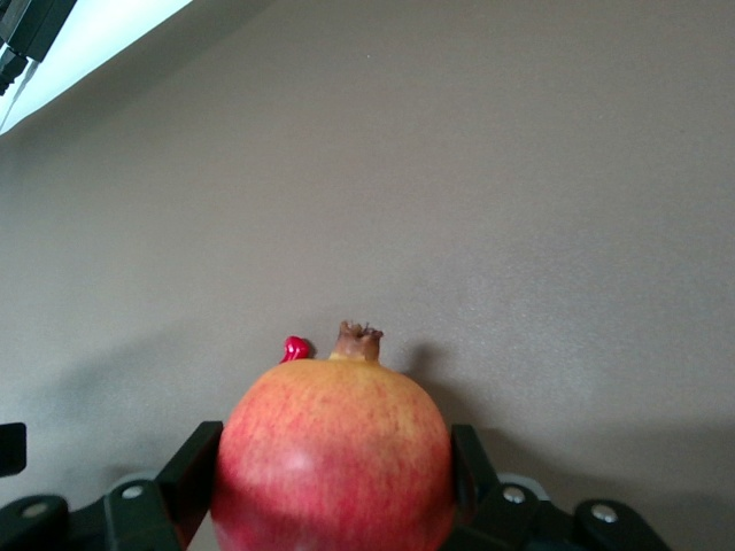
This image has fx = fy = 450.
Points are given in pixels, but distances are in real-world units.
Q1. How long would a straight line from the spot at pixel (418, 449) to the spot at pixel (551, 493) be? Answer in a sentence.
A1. I get 2.5 inches.

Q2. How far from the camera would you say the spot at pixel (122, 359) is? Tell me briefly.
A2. Depth: 11.1 inches.

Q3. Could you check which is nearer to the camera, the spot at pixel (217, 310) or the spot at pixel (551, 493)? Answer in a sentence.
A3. Pretty sure it's the spot at pixel (551, 493).

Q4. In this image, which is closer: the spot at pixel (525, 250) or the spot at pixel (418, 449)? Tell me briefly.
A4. the spot at pixel (418, 449)

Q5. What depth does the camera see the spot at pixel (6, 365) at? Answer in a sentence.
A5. It's 13.9 inches away.

